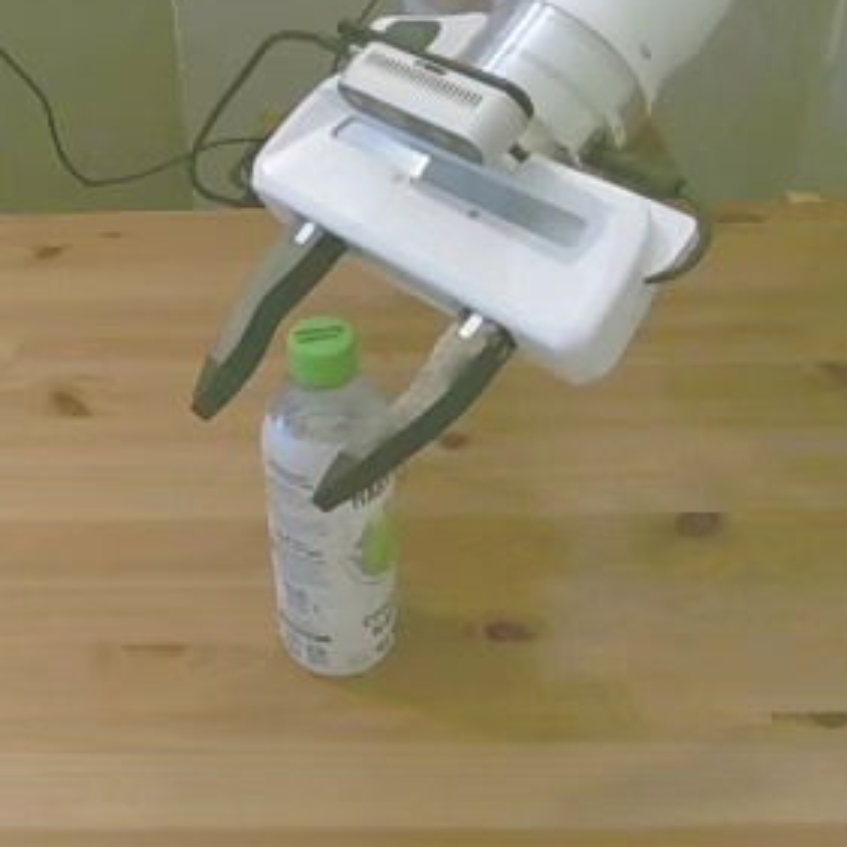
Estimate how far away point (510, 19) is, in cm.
50.8
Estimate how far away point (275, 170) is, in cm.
55.7
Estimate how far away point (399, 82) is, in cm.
53.8
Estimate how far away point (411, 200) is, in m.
0.513
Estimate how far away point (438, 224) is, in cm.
50.0
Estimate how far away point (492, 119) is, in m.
0.503
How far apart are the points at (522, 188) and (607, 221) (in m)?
0.044
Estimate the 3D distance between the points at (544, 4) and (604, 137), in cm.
6.3
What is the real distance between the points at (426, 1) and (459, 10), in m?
0.018
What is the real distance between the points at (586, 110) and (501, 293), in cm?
9.2
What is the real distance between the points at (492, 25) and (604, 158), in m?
0.076
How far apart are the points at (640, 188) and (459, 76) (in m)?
0.090
